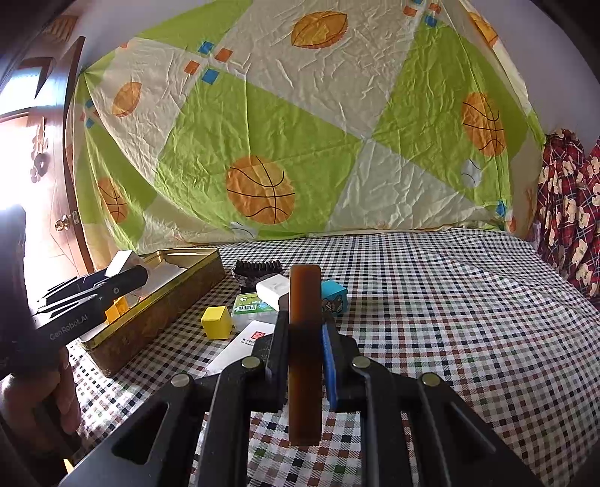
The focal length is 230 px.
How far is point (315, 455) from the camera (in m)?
0.110
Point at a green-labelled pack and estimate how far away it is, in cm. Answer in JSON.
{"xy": [249, 307], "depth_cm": 25.0}
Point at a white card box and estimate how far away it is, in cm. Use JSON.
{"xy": [240, 347], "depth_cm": 18.9}
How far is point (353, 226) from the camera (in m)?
0.494
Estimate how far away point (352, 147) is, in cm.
42.1
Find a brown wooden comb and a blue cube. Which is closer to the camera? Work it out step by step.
Brown wooden comb: pixel (305, 352), depth ≈ 10.1 cm
Blue cube: pixel (334, 298), depth ≈ 24.9 cm
Comparison: 10.1 < 24.9
Answer: brown wooden comb
